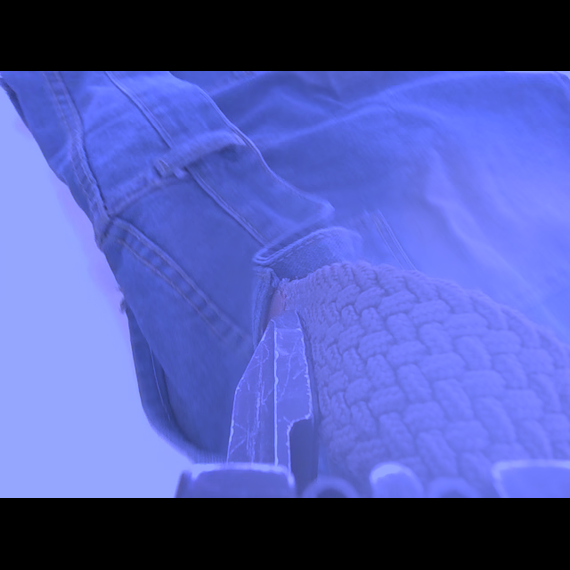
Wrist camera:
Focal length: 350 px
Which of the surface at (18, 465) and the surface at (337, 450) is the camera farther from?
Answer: The surface at (18, 465).
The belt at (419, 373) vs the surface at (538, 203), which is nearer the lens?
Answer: The belt at (419, 373).
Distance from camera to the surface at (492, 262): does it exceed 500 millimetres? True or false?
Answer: False.
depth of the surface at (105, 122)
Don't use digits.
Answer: Two hundred twelve millimetres.
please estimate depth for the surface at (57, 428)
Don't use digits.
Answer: One hundred fifty-four millimetres.
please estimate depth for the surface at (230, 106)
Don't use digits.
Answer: Two hundred fifty-eight millimetres.
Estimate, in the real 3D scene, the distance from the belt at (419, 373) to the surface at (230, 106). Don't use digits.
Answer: Two hundred fifty-four millimetres.
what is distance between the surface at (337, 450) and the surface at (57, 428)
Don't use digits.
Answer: One hundred forty-eight millimetres.
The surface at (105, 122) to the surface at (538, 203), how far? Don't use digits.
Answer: Two hundred eighty-six millimetres.
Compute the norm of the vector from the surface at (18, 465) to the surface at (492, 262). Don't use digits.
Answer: Two hundred fifty-nine millimetres.
